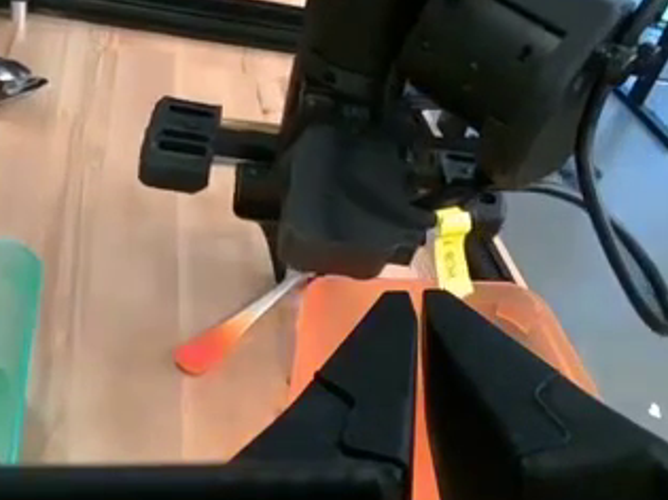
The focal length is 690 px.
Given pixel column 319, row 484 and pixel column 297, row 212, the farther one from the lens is pixel column 297, row 212.
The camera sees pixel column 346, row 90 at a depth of 29.0cm.
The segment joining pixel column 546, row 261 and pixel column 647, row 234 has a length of 53.6cm.
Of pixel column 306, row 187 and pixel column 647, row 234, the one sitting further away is pixel column 647, row 234.
